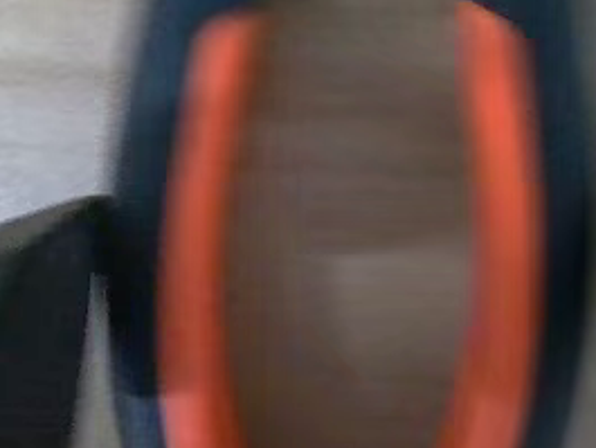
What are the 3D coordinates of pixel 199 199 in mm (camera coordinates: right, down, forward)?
(-11, -3, 94)

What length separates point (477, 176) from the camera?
0.323ft

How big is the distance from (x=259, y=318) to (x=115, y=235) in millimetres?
24

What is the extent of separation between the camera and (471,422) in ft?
0.330

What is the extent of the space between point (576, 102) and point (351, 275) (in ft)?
0.110

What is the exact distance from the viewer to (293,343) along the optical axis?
0.112m

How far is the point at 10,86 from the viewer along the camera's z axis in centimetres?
11.0

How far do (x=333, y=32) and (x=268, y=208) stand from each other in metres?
0.023

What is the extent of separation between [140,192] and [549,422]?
0.169 ft

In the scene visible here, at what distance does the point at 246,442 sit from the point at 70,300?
0.035 m

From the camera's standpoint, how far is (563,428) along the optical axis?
0.100 metres

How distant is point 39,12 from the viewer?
0.108 meters

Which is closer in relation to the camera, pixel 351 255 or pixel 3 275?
pixel 3 275

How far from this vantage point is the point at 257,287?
4.36 inches

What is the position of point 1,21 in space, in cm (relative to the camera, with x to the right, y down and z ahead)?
(-3.7, -2.5, 10.8)

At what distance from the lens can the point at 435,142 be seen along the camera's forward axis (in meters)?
0.105

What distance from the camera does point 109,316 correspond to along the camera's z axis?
99mm

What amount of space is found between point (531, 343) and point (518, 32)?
0.034 meters

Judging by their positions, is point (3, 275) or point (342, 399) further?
point (342, 399)

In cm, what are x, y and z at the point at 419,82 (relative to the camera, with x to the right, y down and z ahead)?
(1.4, -1.7, 10.4)

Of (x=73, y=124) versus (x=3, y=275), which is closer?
(x=3, y=275)
